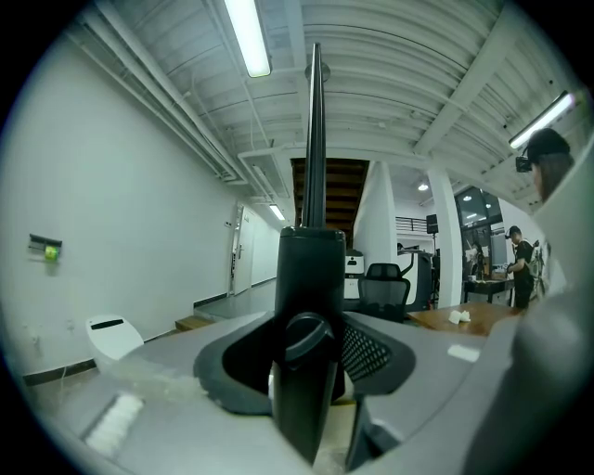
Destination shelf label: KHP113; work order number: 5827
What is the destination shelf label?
The destination shelf label is KHP113.
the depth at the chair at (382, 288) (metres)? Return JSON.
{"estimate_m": 1.19}
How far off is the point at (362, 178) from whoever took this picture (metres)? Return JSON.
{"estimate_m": 2.16}
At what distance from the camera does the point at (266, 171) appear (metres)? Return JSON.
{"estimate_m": 2.37}
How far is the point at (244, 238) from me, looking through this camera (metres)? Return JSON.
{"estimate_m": 3.30}
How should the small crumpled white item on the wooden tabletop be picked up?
Pinch it gently from above
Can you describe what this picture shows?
A fisheye view of a white-walled indoor workspace with a dark upright gripper part in front, an office chair, a wooden-topped table and people on the right.
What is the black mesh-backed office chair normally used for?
Sitting on at a desk
